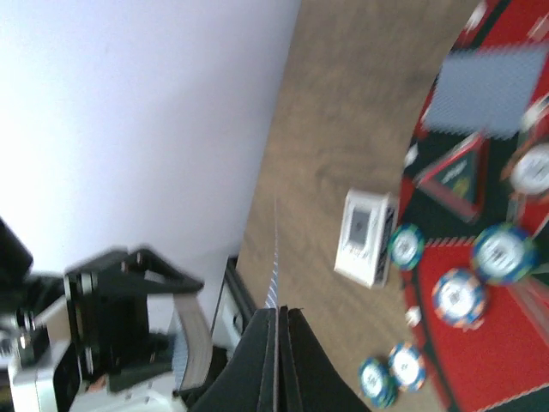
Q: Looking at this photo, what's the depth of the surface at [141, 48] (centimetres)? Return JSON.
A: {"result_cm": 57.4}
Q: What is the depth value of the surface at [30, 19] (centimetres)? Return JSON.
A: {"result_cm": 50.7}
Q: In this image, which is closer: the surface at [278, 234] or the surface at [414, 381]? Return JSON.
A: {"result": "surface at [414, 381]"}
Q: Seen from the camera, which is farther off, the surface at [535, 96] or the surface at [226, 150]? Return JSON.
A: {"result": "surface at [226, 150]"}
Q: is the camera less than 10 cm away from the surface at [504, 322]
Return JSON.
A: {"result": false}
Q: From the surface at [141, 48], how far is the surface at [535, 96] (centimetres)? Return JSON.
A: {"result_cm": 56.9}
